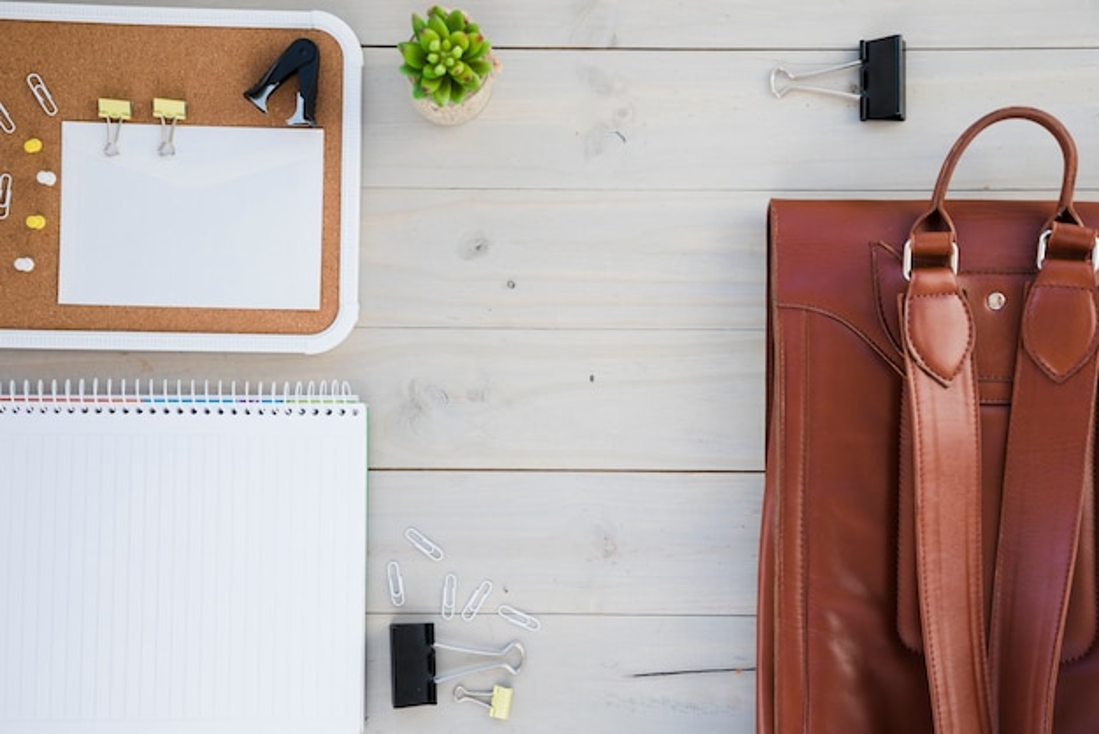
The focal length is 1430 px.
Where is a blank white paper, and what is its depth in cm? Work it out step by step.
Pixel: (192, 216)
Edges: (62, 216), (322, 216)
Size in the image = 322 - 62 = 260 px
Real size ~ 14.9 cm
Distance = focal length * real size / size in the image = 1430 * 14.9 / 260 = 82.0 cm
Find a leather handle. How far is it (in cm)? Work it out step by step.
Pixel: (973, 134)
Edges: (912, 229), (1075, 143)
Size in the image = sqrt((1075 - 912)**2 + (229 - 143)**2) = 184 px
Real size ~ 9.8 cm
Distance = focal length * real size / size in the image = 1430 * 9.8 / 184 = 76.2 cm
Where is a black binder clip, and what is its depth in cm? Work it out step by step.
Pixel: (871, 79)
Edges: (771, 85), (903, 78)
Size in the image = sqrt((903 - 771)**2 + (85 - 78)**2) = 132 px
Real size ~ 7.6 cm
Distance = focal length * real size / size in the image = 1430 * 7.6 / 132 = 82.3 cm
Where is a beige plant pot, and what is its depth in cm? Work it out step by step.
Pixel: (457, 109)
Edges: (423, 116), (490, 95)
Size in the image = sqrt((490 - 423)**2 + (116 - 95)**2) = 70 px
Real size ~ 4.0 cm
Distance = focal length * real size / size in the image = 1430 * 4.0 / 70 = 81.7 cm
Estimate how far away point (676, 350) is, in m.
0.837
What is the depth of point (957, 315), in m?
0.755
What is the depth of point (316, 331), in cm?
82.4
